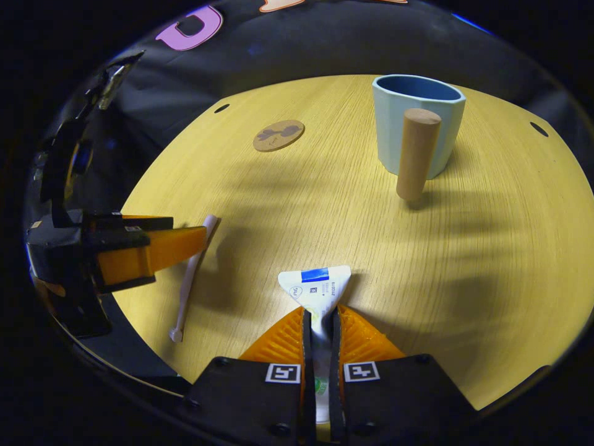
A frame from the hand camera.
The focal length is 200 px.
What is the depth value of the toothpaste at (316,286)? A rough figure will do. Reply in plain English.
The distance between the lens and the toothpaste at (316,286) is 13 centimetres.
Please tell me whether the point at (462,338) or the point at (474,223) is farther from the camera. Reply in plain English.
Of the point at (462,338) and the point at (474,223), the more distant from the viewpoint is the point at (474,223).
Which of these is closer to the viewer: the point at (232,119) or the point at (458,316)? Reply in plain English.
Looking at the point at (232,119) and the point at (458,316), the camera sits closer to the point at (458,316).
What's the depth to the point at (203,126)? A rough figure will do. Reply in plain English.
The distance between the camera and the point at (203,126) comes out to 44 centimetres.
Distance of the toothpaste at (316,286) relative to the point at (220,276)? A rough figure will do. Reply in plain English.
The direct distance between the point at (220,276) and the toothpaste at (316,286) works out to 11 centimetres.
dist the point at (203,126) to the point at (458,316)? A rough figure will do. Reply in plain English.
Measured in 3D, the distance from the point at (203,126) to the point at (458,316) is 64 centimetres.
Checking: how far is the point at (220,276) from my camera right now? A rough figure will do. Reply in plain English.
Looking through the camera, the point at (220,276) is about 19 centimetres away.
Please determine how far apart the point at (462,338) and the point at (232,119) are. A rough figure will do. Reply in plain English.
The estimated distance from the point at (232,119) to the point at (462,338) is 55 centimetres.
